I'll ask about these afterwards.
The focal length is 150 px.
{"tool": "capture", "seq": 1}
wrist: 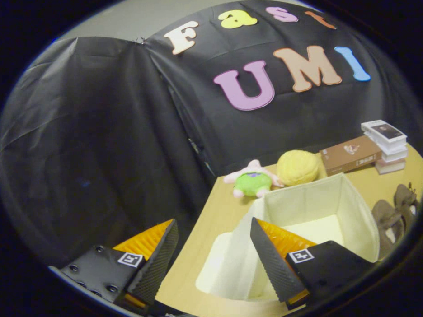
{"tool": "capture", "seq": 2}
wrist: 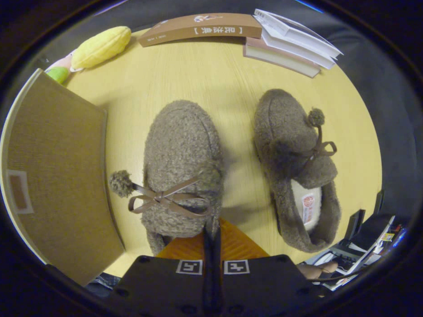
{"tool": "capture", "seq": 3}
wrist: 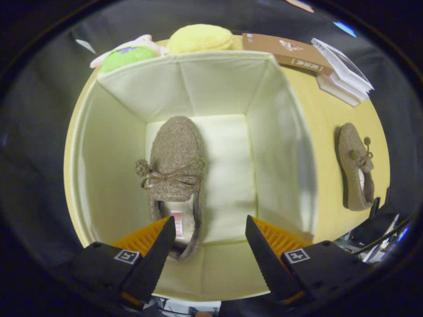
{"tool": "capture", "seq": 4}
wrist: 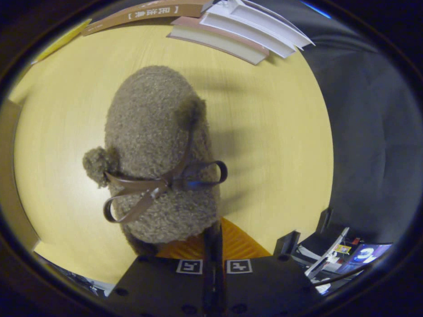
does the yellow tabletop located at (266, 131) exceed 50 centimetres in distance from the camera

No.

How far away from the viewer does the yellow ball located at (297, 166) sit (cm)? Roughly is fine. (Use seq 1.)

About 45 centimetres.

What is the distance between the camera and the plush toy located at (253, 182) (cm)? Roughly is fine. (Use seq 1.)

About 49 centimetres.

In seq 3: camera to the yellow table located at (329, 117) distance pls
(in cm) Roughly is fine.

About 28 centimetres.

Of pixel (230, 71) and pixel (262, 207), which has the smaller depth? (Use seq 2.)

Pixel (262, 207).

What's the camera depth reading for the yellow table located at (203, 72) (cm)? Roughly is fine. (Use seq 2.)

About 21 centimetres.

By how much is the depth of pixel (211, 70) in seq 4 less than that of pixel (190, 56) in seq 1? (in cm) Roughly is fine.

61 centimetres.

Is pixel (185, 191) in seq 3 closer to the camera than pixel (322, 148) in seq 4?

Yes.

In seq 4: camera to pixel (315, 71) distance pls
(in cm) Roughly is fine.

About 51 centimetres.

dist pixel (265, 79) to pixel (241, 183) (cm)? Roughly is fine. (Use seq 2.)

About 21 centimetres.

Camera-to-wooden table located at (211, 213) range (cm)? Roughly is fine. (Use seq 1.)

About 52 centimetres.

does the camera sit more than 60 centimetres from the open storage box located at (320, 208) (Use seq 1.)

No.

